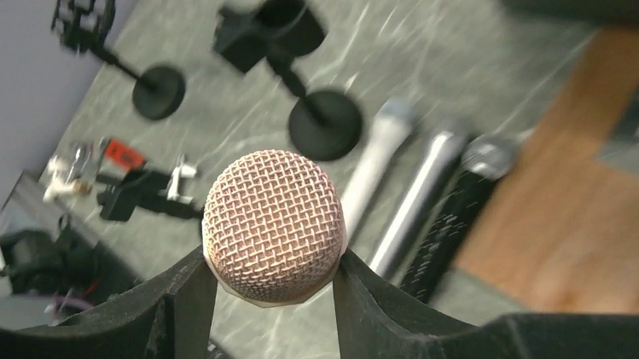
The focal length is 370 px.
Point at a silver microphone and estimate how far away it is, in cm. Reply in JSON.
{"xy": [449, 138], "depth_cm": 42.3}
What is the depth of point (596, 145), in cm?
39.1
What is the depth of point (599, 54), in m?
0.408
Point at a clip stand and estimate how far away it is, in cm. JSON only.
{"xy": [273, 34], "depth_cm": 30.4}
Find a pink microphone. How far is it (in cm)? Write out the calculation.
Pixel: (273, 222)
Endpoints: (264, 151), (282, 304)
Apparent span = sqrt((282 - 264)^2 + (304 - 151)^2) = 154 px
Physical span ≈ 5.0 cm
Distance = focal length * physical span / apparent span = 370 * 5.0 / 154 = 12.0 cm
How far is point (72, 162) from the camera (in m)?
0.692
